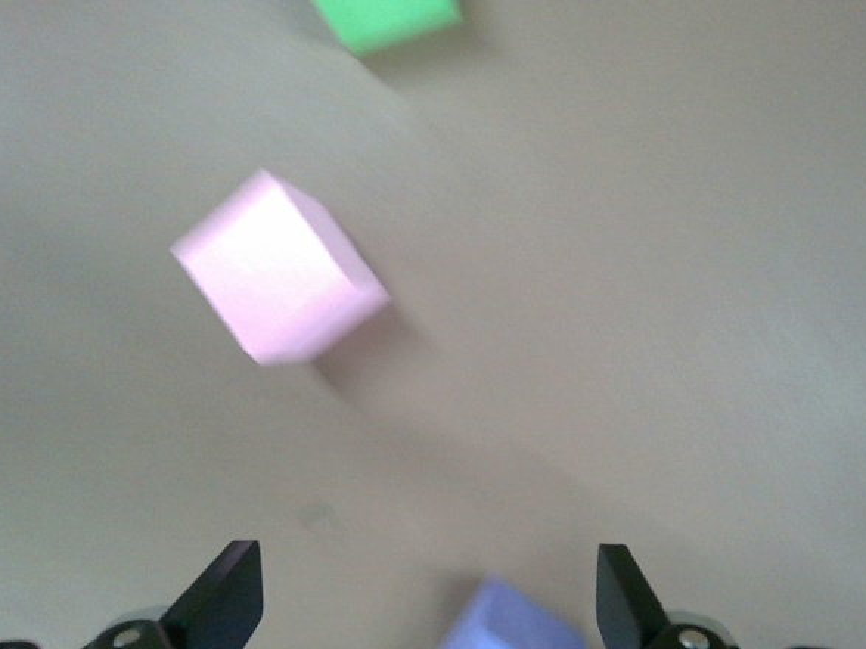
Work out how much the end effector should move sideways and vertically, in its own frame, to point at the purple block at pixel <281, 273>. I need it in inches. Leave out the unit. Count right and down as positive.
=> (-2.9, -3.7)
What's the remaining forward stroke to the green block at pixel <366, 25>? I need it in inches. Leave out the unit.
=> 5.9
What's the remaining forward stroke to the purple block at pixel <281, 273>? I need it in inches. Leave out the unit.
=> 3.9
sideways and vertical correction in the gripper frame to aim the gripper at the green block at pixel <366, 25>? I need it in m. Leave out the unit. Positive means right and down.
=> (-0.041, -0.224)
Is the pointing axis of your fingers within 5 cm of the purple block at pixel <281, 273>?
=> no
